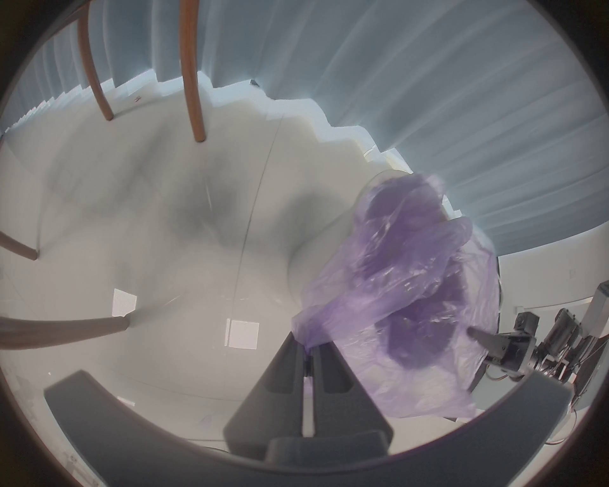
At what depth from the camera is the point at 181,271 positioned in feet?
0.825

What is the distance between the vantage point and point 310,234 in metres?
0.366

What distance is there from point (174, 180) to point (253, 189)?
0.574ft

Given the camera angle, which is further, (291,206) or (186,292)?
(291,206)

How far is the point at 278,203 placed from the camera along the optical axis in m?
0.353

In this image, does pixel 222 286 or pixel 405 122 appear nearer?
pixel 222 286

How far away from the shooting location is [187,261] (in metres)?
0.260

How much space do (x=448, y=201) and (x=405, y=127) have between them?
1.875 feet

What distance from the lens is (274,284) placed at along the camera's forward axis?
1.025 feet

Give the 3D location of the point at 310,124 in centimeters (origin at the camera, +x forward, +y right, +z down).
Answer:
(44.9, 1.8, -37.7)

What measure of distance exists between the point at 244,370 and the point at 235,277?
0.179m

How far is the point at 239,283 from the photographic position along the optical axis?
28.8 centimetres

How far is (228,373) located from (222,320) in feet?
0.348

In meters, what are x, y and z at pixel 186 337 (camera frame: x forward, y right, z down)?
(0.228, -0.210, 0.166)

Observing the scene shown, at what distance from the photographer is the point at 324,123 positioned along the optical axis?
1.555ft

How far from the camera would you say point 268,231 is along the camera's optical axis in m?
0.331

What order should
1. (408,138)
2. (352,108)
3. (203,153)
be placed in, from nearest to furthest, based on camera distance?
(203,153), (352,108), (408,138)

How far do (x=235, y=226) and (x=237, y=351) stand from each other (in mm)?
238

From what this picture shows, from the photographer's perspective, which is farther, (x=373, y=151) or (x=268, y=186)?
(x=373, y=151)

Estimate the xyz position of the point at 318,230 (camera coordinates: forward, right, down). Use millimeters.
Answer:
(377, 31, -31)

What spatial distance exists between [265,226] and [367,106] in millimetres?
511

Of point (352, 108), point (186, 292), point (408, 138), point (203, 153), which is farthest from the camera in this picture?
point (408, 138)

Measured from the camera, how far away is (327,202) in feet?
1.334
